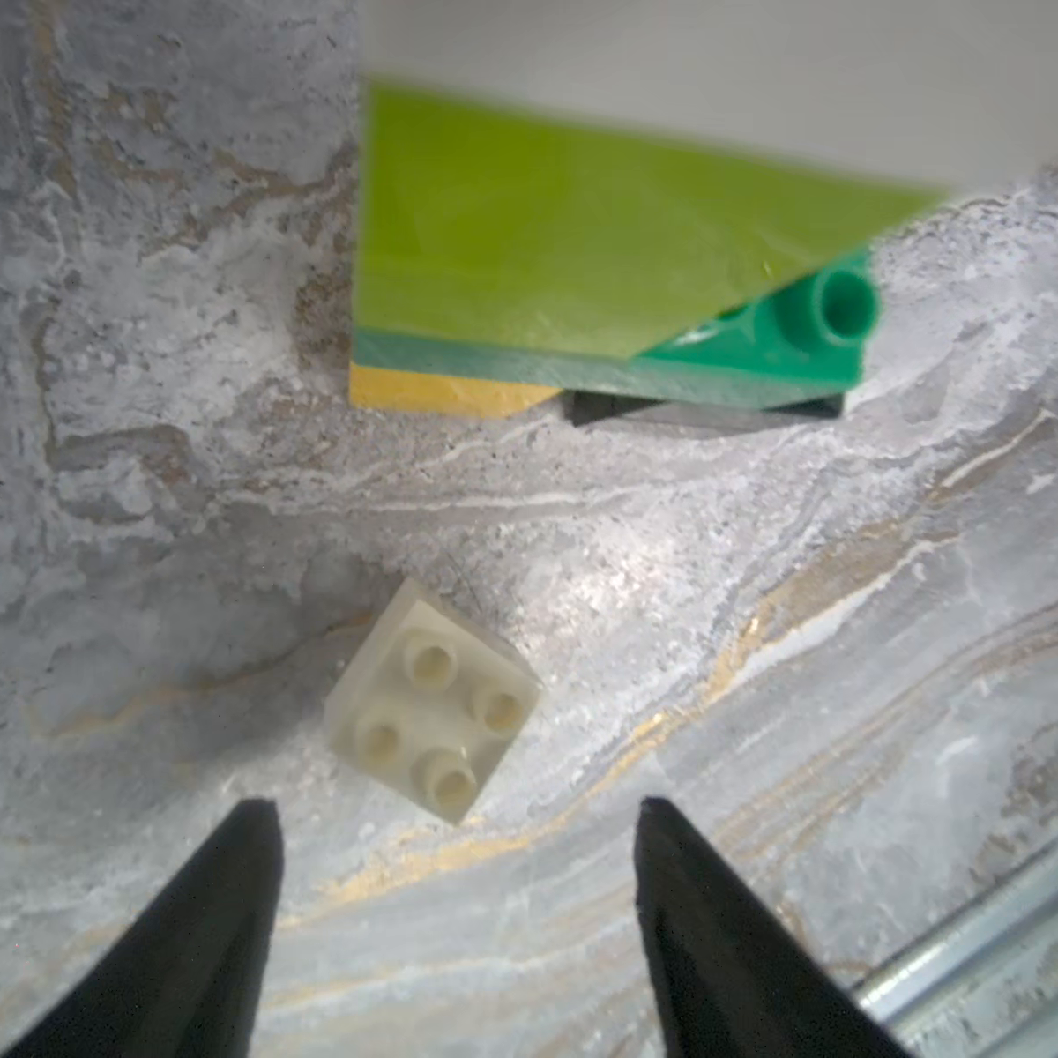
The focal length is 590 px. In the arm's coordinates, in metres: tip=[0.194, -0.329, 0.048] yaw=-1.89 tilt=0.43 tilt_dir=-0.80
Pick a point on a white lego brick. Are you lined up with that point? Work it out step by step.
White lego brick: pixel (432, 699)
Spot straight below the gripper: (440, 777)
Offset right in the picture ≈ -0.001 m
Offset up in the picture ≈ 0.015 m
Picture right, in the arm's axes = (cos(yaw), sin(yaw)) = (cos(-1.89), sin(-1.89)) = (-0.314, -0.949)
Picture up, in the arm's axes = (-sin(yaw), cos(yaw)) = (0.949, -0.314)
Move = offset right · picture right + offset up · picture up = -0.001 · (-0.314, -0.949) + 0.015 · (0.949, -0.314) = (0.015, -0.004) m
New position = tip + move = (0.194, -0.329) + (0.015, -0.004) = (0.209, -0.333) m
Length of the move = √(0.015² + (-0.004)²) = 0.016 m
Lined up (within 0.02 m)? 0.016 < 0.02, so yes
